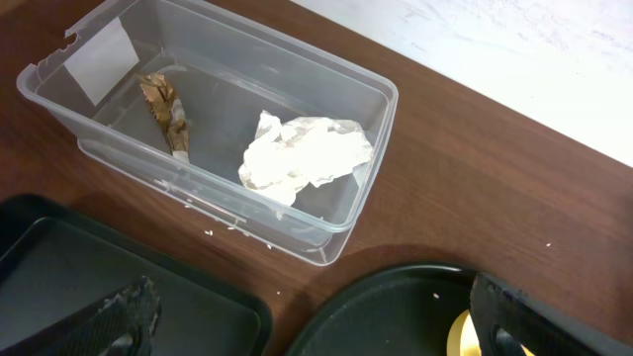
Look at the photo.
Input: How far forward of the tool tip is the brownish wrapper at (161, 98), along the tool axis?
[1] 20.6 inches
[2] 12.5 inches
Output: [2]
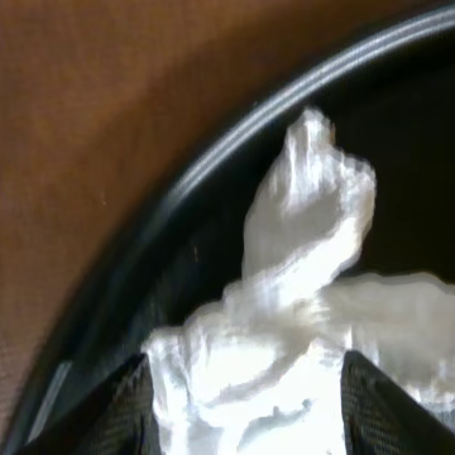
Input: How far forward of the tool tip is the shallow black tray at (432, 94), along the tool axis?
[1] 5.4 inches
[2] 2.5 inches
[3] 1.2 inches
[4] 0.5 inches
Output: [2]
